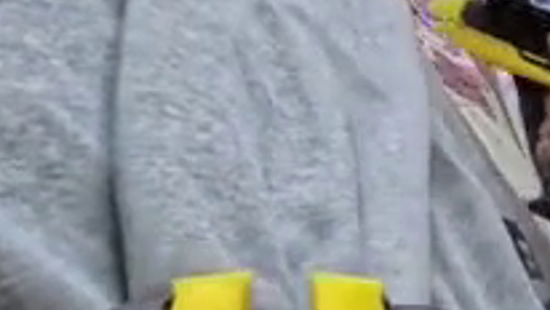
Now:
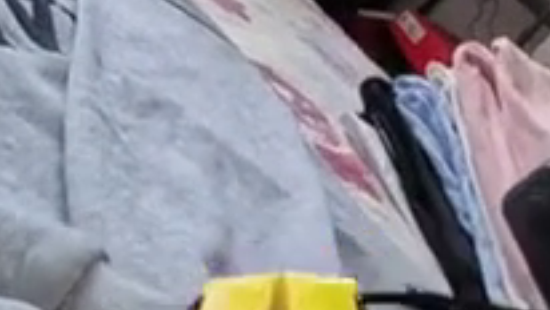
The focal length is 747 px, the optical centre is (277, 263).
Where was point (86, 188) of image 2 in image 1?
[147, 58]
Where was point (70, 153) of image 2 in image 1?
[133, 16]
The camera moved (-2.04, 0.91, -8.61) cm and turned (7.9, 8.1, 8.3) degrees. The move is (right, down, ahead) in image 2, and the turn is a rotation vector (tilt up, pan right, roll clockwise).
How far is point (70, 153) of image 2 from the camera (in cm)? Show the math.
Same point in image 1: (133, 16)
Lens distortion: too large to triangulate
Depth ≈ 48.3 cm
